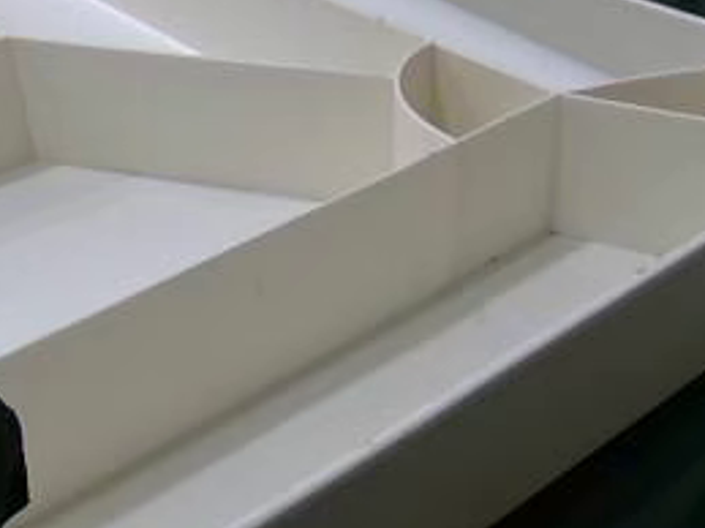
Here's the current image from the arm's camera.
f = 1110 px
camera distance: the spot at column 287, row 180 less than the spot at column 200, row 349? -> no
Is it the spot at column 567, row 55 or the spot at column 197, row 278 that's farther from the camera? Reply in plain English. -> The spot at column 567, row 55 is the more distant one.
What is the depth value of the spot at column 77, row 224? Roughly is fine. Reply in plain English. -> I'd say 25 centimeters.
